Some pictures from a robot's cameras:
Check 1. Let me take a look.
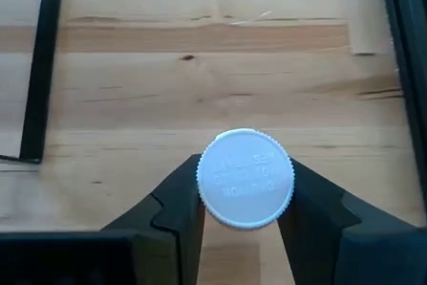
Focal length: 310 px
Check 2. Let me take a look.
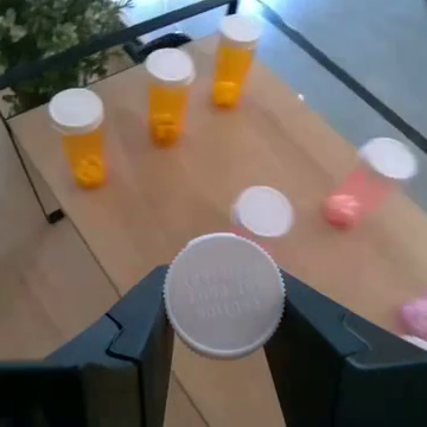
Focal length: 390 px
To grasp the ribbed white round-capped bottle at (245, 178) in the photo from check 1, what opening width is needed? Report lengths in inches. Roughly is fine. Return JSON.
{"value_in": 1}
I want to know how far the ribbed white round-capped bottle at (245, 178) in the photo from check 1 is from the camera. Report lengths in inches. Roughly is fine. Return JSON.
{"value_in": 3}
